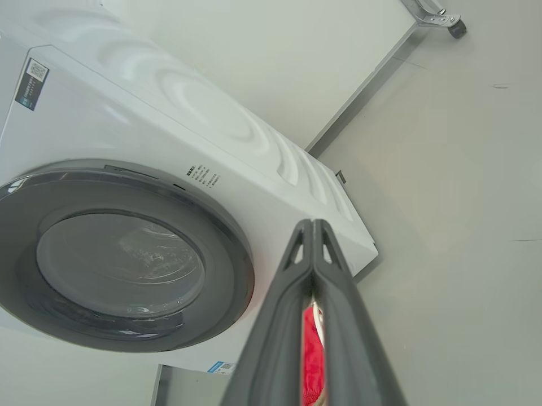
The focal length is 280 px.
Tell me the distance from the viewpoint to pixel (357, 259). Reply in plain English. Pixel (357, 259) lies at roughly 60.4 centimetres from the camera.
Quick one: pixel (170, 279) nearer the lens than the washing machine at (127, 119)? Write 1 for yes and 0 for no. 0
Pixel (331, 97) and pixel (408, 297): which one is nearer to the camera? Reply in plain English. For pixel (331, 97) versus pixel (408, 297), closer to the camera is pixel (408, 297).
Which is at less depth: pixel (335, 51) or pixel (222, 225)? Reply in plain English. Looking at pixel (335, 51) and pixel (222, 225), what sits nearer the lens is pixel (222, 225).
How far does the camera sit from pixel (536, 149)? Reply in plain English. The depth of pixel (536, 149) is 45.9 centimetres.
